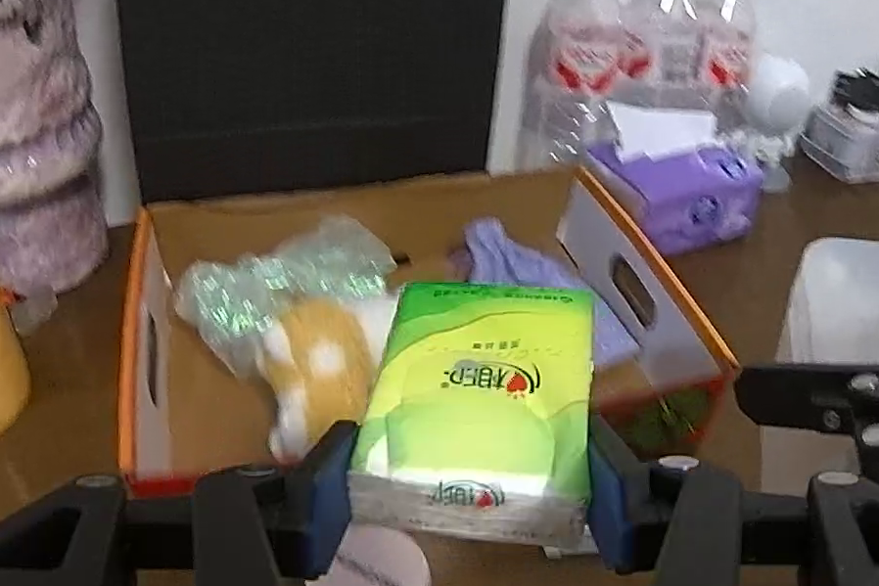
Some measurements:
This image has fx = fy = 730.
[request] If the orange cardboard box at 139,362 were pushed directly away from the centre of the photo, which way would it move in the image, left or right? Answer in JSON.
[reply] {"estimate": "left"}
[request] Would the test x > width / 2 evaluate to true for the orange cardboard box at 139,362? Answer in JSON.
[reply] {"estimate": "no"}
